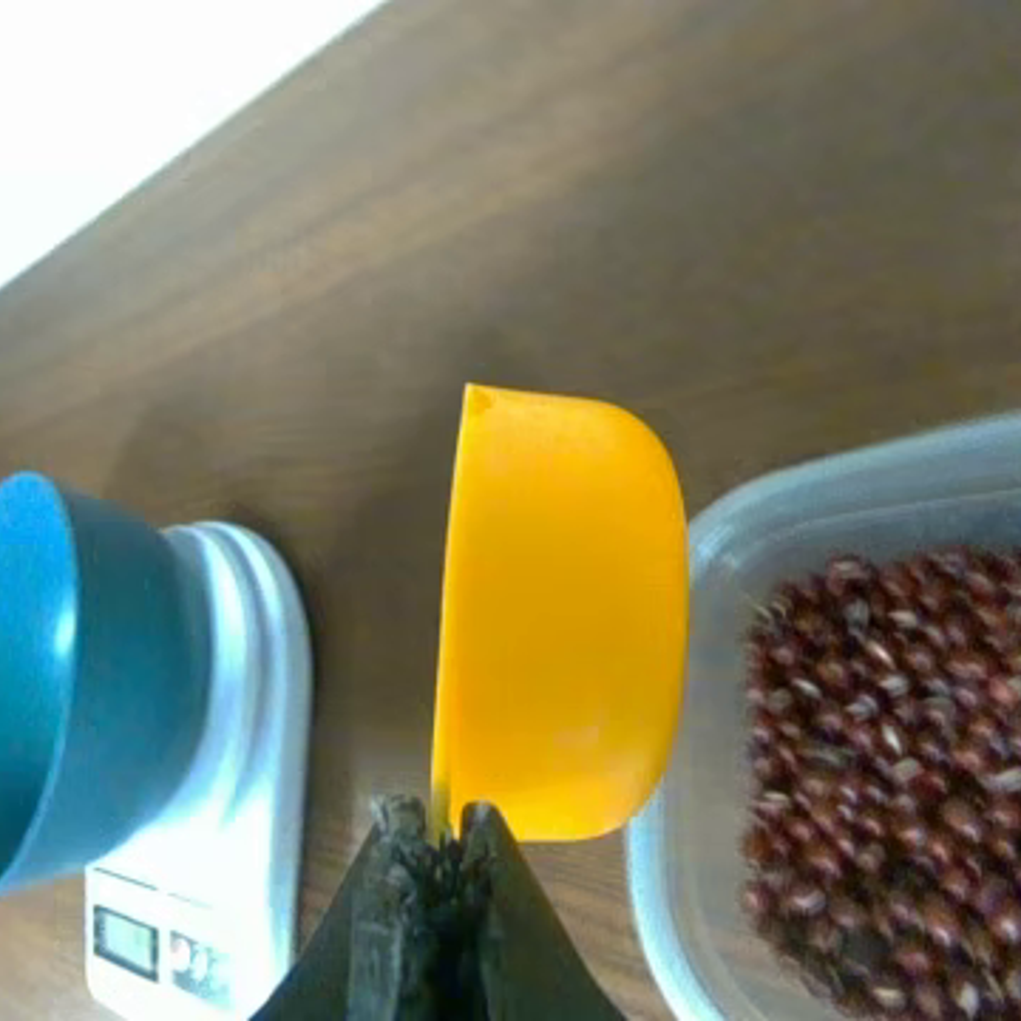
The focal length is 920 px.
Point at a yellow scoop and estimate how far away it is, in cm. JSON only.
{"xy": [565, 562], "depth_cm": 10.9}
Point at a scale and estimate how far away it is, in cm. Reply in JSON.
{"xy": [194, 889], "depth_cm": 38.2}
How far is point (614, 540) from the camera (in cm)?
11.2
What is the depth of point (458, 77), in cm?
39.7
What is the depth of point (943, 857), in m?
0.173
